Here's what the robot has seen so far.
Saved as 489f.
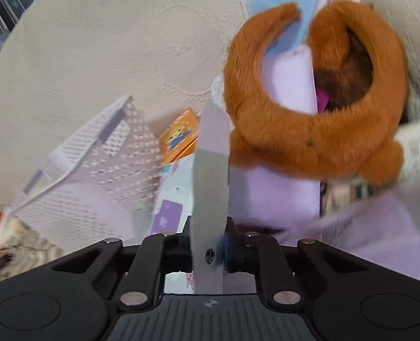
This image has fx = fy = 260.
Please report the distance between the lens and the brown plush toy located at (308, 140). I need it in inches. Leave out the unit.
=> 7.1
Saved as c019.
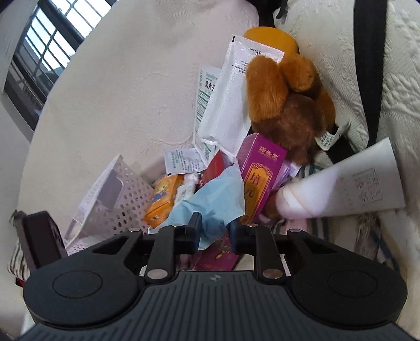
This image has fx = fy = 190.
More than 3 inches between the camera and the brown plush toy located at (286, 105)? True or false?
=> true
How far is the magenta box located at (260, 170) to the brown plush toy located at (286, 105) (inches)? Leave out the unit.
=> 2.8
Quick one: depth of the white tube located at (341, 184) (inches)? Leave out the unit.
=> 5.4
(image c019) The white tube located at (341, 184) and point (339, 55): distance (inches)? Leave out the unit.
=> 4.4
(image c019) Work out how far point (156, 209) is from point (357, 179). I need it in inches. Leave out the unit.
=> 10.8
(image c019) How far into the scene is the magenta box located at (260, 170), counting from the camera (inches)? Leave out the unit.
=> 7.4
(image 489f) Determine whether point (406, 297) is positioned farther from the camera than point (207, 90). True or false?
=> false
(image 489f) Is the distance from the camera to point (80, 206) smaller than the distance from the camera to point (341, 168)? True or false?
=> false
